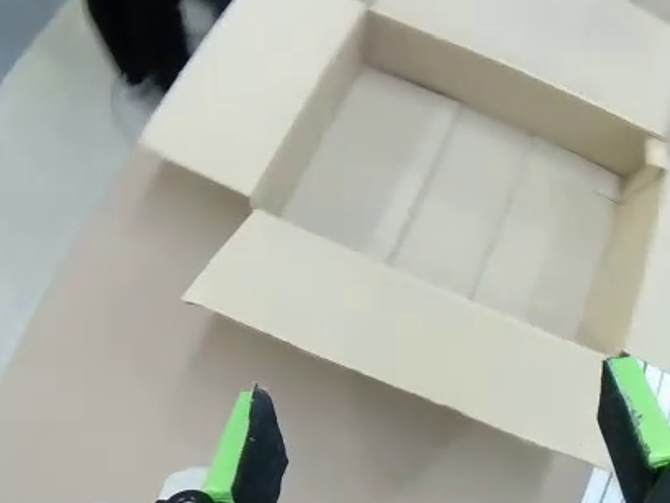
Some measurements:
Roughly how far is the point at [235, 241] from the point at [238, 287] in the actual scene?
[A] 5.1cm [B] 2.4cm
A
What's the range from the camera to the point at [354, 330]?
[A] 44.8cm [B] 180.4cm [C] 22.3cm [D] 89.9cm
A
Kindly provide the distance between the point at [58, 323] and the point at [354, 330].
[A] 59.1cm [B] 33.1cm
B
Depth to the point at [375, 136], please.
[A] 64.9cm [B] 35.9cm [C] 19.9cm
A
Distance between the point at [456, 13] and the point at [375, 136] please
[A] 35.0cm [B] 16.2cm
B
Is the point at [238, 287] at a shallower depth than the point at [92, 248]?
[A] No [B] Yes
B
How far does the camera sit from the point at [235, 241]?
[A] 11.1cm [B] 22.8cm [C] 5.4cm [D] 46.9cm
D
